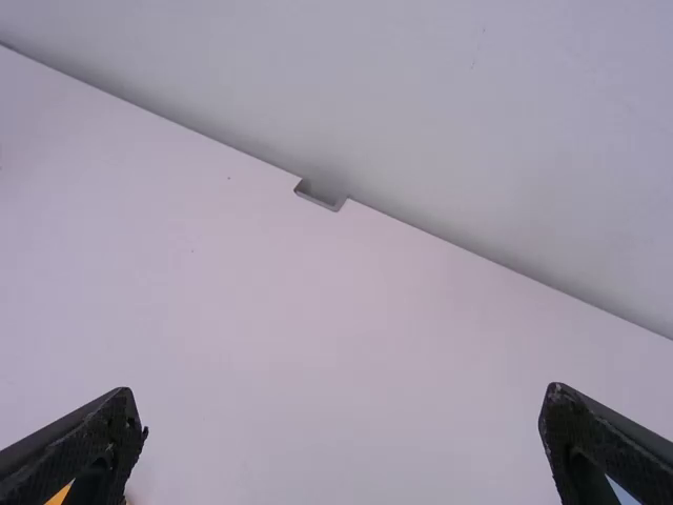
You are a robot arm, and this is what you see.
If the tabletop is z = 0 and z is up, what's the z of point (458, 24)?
22.2 cm.
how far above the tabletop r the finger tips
27.6 cm.
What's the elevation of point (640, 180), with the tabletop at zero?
14.8 cm.
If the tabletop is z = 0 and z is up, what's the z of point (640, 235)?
9.3 cm.
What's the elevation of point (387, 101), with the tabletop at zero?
12.8 cm.
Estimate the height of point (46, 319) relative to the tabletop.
0.0 cm.
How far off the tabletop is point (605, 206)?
10.9 cm.
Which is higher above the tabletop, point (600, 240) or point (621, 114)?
Point (621, 114).
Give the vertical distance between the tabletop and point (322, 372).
0.0 cm.
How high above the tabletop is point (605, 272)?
3.2 cm.
